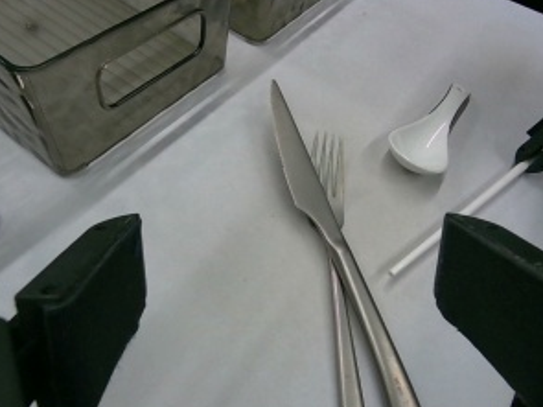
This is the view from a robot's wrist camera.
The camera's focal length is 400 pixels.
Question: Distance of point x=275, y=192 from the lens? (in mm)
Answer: Around 249 millimetres.

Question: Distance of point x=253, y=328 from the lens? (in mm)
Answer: Around 200 millimetres.

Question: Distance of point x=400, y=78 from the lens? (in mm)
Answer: Around 337 millimetres.

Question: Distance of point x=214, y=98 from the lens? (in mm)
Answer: Around 286 millimetres.

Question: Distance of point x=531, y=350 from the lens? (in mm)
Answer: Around 72 millimetres.

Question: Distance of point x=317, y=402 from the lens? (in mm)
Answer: Around 186 millimetres.

